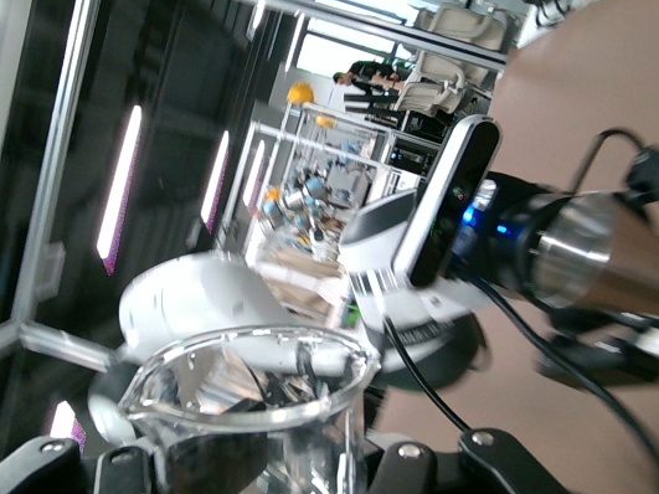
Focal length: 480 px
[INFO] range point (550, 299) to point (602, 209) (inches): 2
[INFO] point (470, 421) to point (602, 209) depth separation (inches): 22
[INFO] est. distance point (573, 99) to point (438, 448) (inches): 25
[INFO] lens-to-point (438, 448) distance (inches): 35
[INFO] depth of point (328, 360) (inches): 5
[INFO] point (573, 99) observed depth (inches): 31
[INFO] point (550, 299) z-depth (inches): 10
